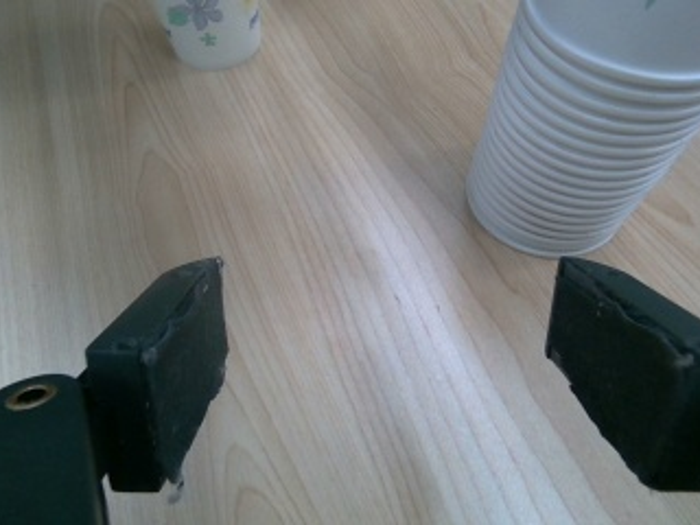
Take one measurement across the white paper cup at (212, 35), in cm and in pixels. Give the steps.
Physical size ~ 5.0 cm
Opposite edges: (169, 35), (259, 35)
Size in the image = 259 - 169 = 90 px
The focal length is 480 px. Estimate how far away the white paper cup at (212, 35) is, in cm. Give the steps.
Depth = focal length * physical size / size in the image = 480 * 5.0 / 90 = 26.7 cm
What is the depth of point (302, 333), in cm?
19.5
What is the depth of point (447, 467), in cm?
16.9
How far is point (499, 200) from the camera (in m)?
0.20
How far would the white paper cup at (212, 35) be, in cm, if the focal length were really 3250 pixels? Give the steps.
Depth = focal length * physical size / size in the image = 3250 * 5.0 / 90 = 180.6 cm
